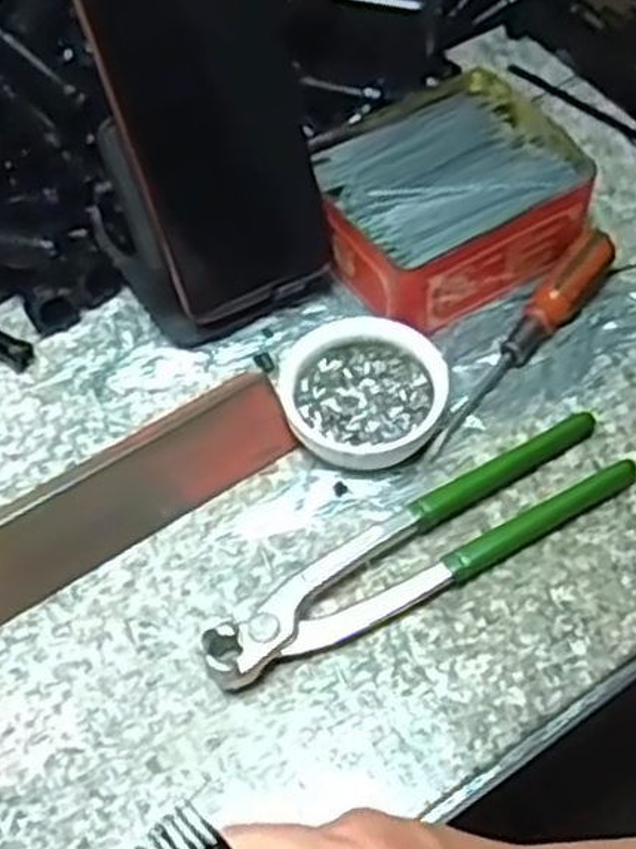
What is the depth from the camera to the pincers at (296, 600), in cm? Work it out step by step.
Opposite edges: (218, 686), (627, 460)
Physical size across the line of sight: about 19.4 cm
Size in the image = sqrt((627 - 218)^2 + (686 - 460)^2) = 467 px
Focal length: about 1000 px
Depth = focal length * physical size / size in the image = 1000 * 19.4 / 467 = 41.5 cm
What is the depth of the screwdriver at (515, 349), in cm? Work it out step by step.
Opposite edges: (615, 246), (427, 448)
Physical size across the line of sight: about 12.8 cm
Size in the image = sqrt((615 - 427)^2 + (448 - 246)^2) = 276 px
Depth = focal length * physical size / size in the image = 1000 * 12.8 / 276 = 46.4 cm
